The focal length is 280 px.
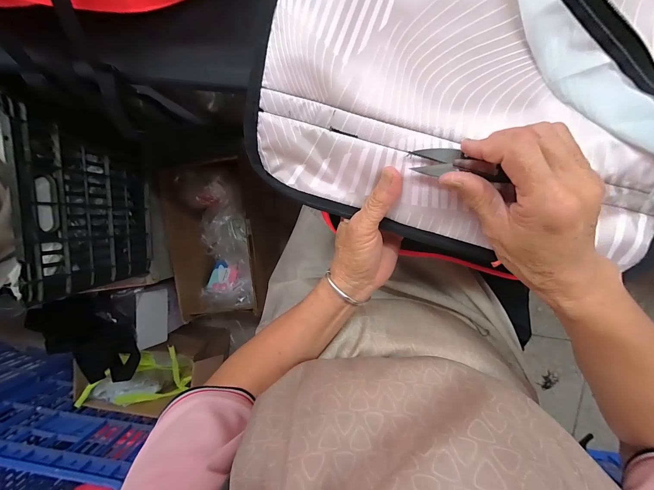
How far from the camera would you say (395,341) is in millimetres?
309

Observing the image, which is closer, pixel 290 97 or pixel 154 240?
pixel 290 97

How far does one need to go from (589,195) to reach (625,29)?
0.134 meters

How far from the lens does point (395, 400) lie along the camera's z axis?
0.688 ft

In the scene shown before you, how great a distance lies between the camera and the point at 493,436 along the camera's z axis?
158 millimetres

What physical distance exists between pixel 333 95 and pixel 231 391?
289 millimetres

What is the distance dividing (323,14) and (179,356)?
39.63 inches

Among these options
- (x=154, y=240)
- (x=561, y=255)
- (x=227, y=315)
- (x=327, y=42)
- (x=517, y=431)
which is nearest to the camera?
(x=517, y=431)

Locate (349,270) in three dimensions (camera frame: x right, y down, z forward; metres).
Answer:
(0.021, 0.024, 0.267)

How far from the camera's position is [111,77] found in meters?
0.333

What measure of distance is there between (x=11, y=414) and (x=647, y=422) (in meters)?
1.491

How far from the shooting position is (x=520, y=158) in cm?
17.4

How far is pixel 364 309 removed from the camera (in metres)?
0.339

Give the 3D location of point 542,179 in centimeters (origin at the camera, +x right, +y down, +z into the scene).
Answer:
(12.9, -3.9, 17.1)

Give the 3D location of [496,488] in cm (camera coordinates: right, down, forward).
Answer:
(8.3, 11.8, 13.8)

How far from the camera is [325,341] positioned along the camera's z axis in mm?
310

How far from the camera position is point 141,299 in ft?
2.705

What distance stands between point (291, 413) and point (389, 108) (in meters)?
0.243

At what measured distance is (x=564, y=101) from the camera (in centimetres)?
22.9

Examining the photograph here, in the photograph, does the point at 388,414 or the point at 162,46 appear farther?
the point at 162,46

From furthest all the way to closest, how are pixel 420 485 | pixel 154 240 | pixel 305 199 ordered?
pixel 154 240 > pixel 305 199 > pixel 420 485

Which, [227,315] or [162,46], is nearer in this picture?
[162,46]

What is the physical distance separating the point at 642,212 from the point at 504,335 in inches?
7.30
